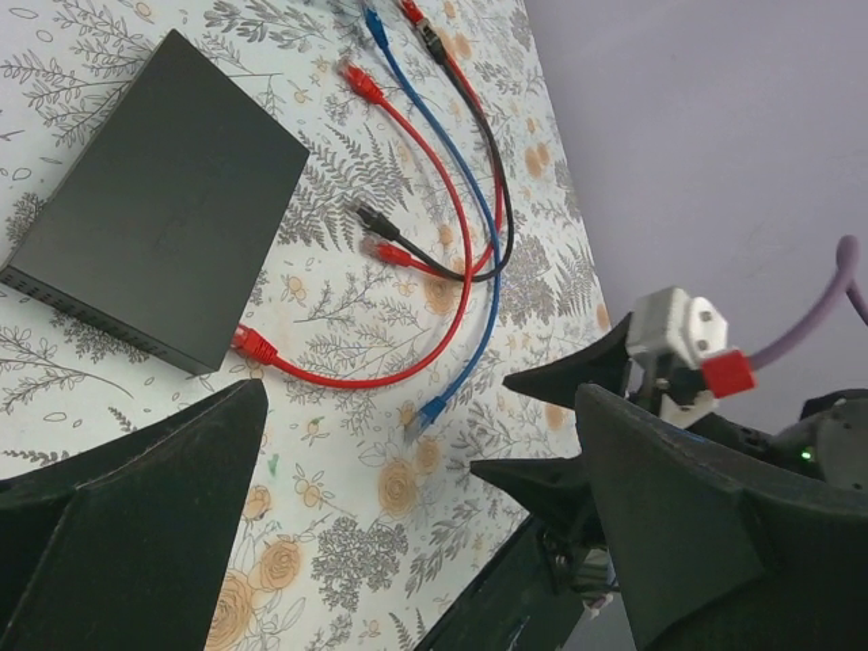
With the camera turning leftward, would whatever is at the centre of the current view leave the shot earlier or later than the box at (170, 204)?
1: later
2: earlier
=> 2
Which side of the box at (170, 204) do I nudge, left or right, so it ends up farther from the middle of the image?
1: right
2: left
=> 1
